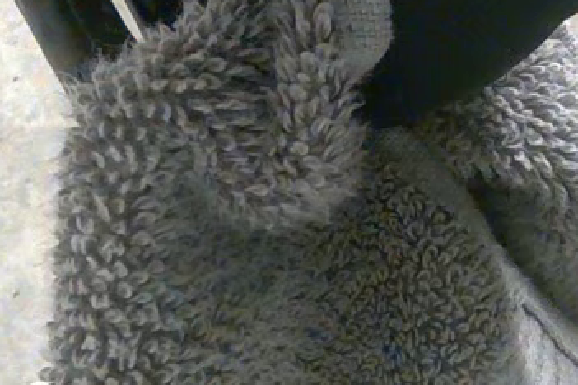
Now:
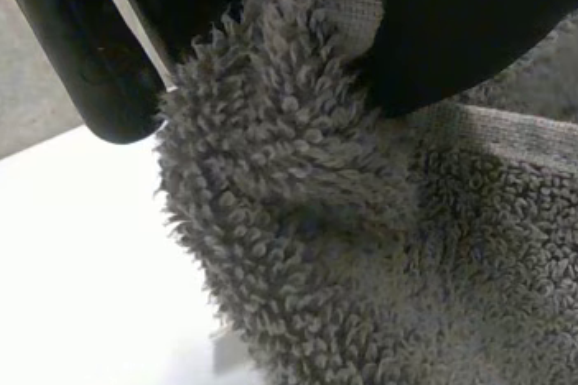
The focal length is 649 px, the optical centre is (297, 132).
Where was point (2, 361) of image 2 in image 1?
out of view
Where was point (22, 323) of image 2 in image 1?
out of view
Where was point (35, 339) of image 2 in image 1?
out of view
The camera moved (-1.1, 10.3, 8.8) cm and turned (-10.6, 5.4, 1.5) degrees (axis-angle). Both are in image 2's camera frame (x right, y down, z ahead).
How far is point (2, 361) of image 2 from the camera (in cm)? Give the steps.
Match in image 1: out of view, so can't triangulate
Depth by eye ≈ 37.3 cm
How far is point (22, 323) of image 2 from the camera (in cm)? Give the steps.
Match in image 1: out of view, so can't triangulate
Depth by eye ≈ 39.4 cm
